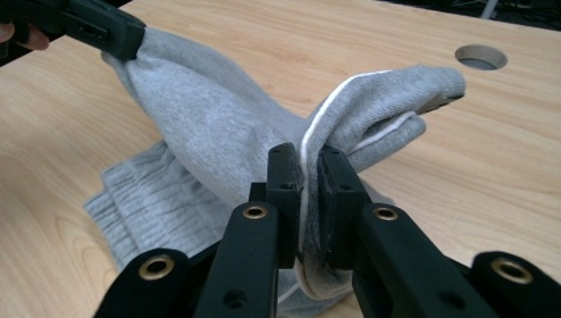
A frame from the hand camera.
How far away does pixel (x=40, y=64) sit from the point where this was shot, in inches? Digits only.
15.9
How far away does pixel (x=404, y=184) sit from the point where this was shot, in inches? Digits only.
8.7
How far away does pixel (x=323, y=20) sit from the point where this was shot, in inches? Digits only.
15.6
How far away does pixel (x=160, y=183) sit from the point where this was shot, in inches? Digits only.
9.3
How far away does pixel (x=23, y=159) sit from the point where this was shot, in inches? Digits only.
11.2
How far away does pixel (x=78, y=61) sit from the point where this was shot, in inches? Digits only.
15.6
